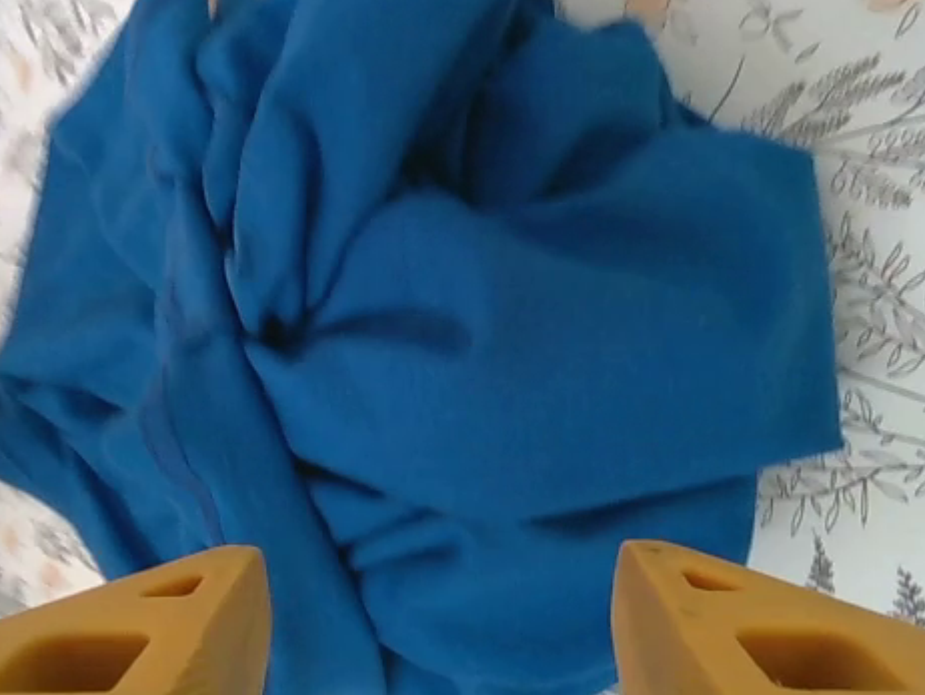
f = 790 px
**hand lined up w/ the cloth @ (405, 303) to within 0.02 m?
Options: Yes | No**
Yes

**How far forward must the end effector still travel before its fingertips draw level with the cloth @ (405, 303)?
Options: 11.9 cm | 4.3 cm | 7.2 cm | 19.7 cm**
7.2 cm

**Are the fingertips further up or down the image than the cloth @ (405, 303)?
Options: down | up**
down

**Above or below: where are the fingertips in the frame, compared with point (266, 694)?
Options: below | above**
above

